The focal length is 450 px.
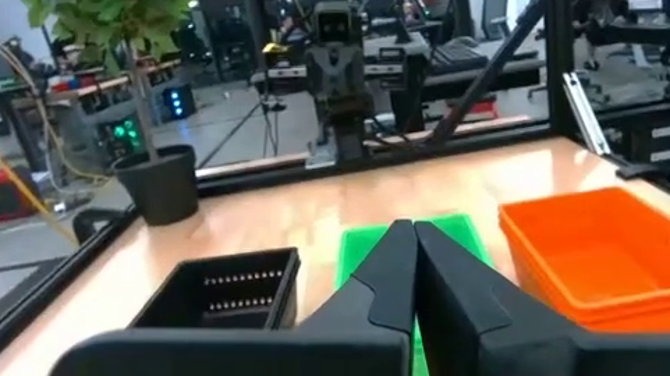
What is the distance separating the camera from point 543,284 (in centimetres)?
30.6

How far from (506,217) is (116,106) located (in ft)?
14.996

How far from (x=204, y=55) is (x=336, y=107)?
4072 millimetres

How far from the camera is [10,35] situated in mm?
4223

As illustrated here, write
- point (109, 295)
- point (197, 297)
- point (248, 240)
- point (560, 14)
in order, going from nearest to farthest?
point (197, 297), point (109, 295), point (248, 240), point (560, 14)

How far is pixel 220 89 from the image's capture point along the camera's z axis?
4.543 meters

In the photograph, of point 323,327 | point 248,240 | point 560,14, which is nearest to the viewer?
point 323,327

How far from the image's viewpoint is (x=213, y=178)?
0.833 meters

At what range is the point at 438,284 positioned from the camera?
0.078 m

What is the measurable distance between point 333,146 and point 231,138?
3046 millimetres

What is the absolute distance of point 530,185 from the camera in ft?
1.937

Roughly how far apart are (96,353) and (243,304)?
41.7 cm

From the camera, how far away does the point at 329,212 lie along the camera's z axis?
64.5 cm

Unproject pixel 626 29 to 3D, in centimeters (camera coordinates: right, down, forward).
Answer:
(56.4, -30.6, 81.4)

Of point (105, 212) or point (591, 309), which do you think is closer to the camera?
point (591, 309)

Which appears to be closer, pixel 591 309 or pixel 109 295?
pixel 591 309

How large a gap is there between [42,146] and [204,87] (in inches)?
57.32

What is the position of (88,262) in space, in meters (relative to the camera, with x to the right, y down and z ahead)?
(-0.327, 0.099, 0.630)

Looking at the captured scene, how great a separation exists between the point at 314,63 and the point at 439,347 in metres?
0.518

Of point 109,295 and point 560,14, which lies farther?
point 560,14

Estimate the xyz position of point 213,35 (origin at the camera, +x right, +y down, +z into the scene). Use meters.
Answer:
(-1.158, -1.471, 4.372)

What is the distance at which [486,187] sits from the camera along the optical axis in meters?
0.614

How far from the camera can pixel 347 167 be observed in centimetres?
78.1
